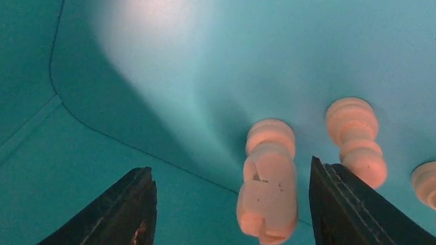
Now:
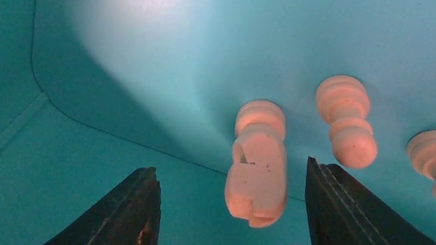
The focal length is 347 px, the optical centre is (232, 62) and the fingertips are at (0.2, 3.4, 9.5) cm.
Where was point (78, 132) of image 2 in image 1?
[89, 137]
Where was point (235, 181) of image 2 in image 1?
[248, 198]
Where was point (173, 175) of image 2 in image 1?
[184, 188]
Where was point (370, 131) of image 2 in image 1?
[380, 154]
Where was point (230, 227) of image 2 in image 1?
[239, 244]
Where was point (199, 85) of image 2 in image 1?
[211, 102]
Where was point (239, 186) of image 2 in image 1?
[251, 203]
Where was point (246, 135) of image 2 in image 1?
[259, 153]
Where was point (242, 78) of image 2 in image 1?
[254, 97]
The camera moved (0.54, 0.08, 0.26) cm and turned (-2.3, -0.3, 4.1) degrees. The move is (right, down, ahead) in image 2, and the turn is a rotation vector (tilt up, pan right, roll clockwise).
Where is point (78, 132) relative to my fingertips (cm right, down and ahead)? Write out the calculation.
Match in image 1: (89, 137)
Lens distortion: small
Corrected for the turn = (89, 137) rotated by (2.3, 0.3, -4.1) degrees = (97, 132)
Parallax in x = 97 - 78 = 19 px
Pixels from centre = 97 - 232 = -135 px
Depth = (focal length * move right - pixels from centre * move ahead) / parallax = (347 * 0.54 - (-135) * 0.26) / 19 = (187.38 - (-35.1)) / 19 = 222.48 / 19 = 11.7 cm
Right of the camera = (x - centre x) * depth / focal length = (78 - 232) * 11.7 / 347 = -5.2 cm
Down from the camera = (y - centre y) * depth / focal length = (132 - 62) * 11.7 / 347 = 2.4 cm
Offset = (right, down, depth) - fingertips = (-5.2, 2.4, 11.7) - (0.2, 3.4, 9.5) = (-5.4, -1.0, 2.2) cm
Between the fingers? no
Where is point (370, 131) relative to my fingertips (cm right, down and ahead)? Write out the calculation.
Match in image 1: (380, 154)
Lens distortion: small
Corrected for the turn = (380, 154) rotated by (2.3, 0.3, -4.1) degrees = (386, 129)
Parallax in x = 386 - 370 = 16 px
Pixels from centre = 386 - 232 = 154 px
Depth = (focal length * move right - pixels from centre * move ahead) / parallax = (347 * 0.54 - 154 * 0.26) / 16 = (187.38 - 40.04) / 16 = 147.34 / 16 = 9.2 cm
Right of the camera = (x - centre x) * depth / focal length = (370 - 232) * 9.2 / 347 = 3.7 cm
Down from the camera = (y - centre y) * depth / focal length = (131 - 62) * 9.2 / 347 = 1.8 cm
Offset = (right, down, depth) - fingertips = (3.7, 1.8, 9.2) - (0.2, 3.4, 9.5) = (3.5, -1.6, -0.3) cm
Between the fingers? maybe
